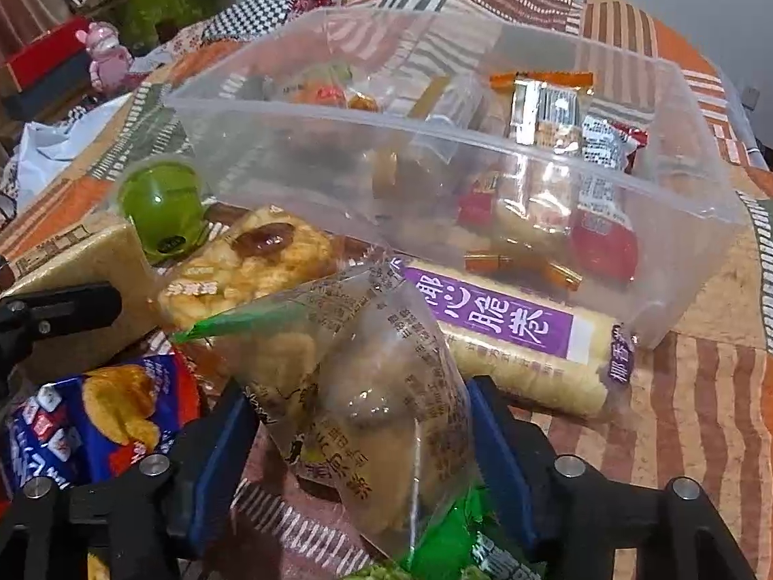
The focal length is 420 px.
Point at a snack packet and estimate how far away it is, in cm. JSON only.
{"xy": [346, 369], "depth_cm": 9.7}
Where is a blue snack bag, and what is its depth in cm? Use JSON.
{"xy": [81, 430], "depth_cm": 9.5}
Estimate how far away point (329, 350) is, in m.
0.10
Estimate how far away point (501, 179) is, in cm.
13.3
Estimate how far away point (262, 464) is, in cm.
13.2
